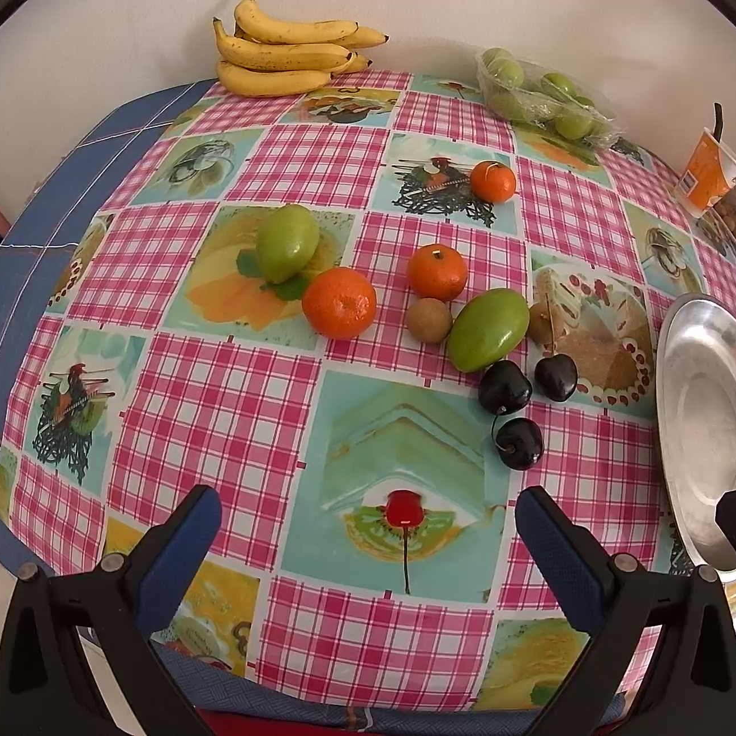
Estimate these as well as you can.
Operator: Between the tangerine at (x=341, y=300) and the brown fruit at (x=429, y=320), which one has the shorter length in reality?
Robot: The brown fruit
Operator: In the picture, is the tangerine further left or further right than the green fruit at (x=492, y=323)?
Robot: Left
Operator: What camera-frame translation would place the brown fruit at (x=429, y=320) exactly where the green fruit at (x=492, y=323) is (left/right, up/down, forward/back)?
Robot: Right 3.1 cm, down 0.3 cm, back 1.3 cm
